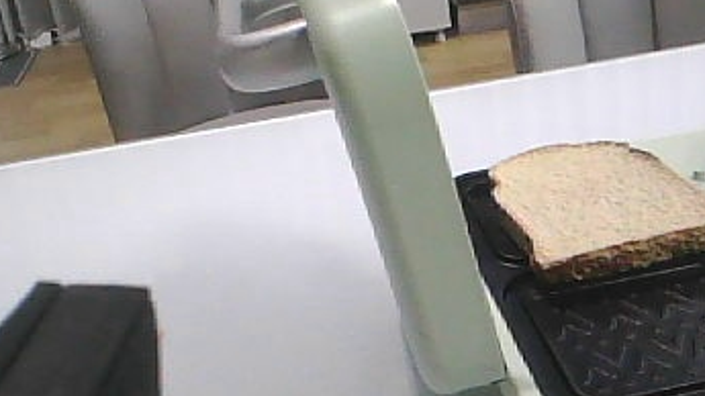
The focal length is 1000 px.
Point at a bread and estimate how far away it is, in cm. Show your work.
Position in the image: (595, 211)
Opposite edges: (509, 226), (692, 184)
Apparent size = sqrt((692 - 509)**2 + (226 - 184)**2) = 188 px
Physical size ~ 10.4 cm
Depth = focal length * physical size / apparent size = 1000 * 10.4 / 188 = 55.3 cm
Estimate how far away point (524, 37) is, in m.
1.329
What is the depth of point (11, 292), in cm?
66.8
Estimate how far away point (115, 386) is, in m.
0.090
